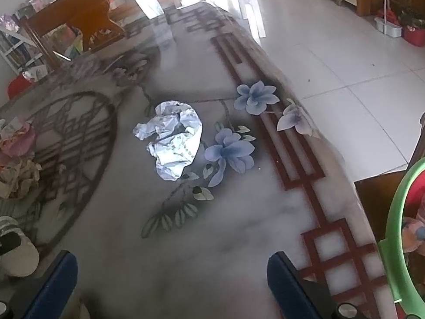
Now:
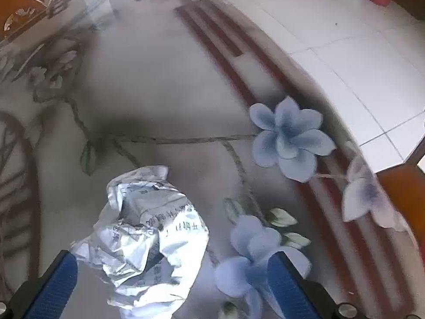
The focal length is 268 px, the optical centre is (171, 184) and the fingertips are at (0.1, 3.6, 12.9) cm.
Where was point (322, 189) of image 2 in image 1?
[267, 118]
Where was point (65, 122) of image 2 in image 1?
[137, 95]
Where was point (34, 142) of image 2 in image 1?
[116, 105]
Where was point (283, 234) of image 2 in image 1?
[242, 135]
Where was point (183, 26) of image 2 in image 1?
[214, 48]
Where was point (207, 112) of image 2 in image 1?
[216, 89]
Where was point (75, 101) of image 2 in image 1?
[144, 86]
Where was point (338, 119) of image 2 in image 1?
[285, 89]
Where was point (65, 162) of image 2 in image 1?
[134, 113]
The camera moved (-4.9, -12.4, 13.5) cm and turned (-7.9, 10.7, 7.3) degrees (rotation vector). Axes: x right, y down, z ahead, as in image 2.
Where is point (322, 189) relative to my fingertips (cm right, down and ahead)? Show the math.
Match in image 1: (267, 118)
Lens distortion: noticeable, but triangulation still works here
With the camera's turn undone = (267, 118) rotated by (7.9, -10.7, -7.3) degrees = (205, 72)
Parallax in x = 205 - 322 = -117 px
Pixels from centre = 205 - 171 = 34 px
Depth = (focal length × move right - pixels from centre × move ahead) / parallax = (268 × (-4.9) - 34 × 13.5) / (-117) = (-1313.2 - 459) / (-117) = -1772.2 / (-117) = 15.1 cm
Right of the camera ≈ 9.6 cm
Down from the camera ≈ 0.4 cm
Offset = (right, down, depth) - fingertips = (9.6, 0.4, 15.1) - (0.1, 3.6, 12.9) = (9.5, -3.2, 2.2) cm
Between the fingers? no
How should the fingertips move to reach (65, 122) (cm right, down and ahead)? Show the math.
Match in image 1: (137, 95)
Lens distortion: noticeable, but triangulation still works here
With the camera's turn undone = (137, 95) rotated by (7.9, -10.7, -7.3) degrees = (66, 55)
Parallax in y = 55 - 122 = -67 px
Pixels from centre = 55 - 184 = -129 px
Depth = (focal length × move down - pixels from centre × move ahead) / parallax = (268 × (-12.4) - (-129) × 13.5) / (-67) = (-3323.2 - (-1741.5)) / (-67) = -1581.7 / (-67) = 23.6 cm
Right of the camera ≈ -10.1 cm
Down from the camera ≈ -5.9 cm
Offset = (right, down, depth) - fingertips = (-10.1, -5.9, 23.6) - (0.1, 3.6, 12.9) = (-10.2, -9.5, 10.7) cm
Between the fingers? no
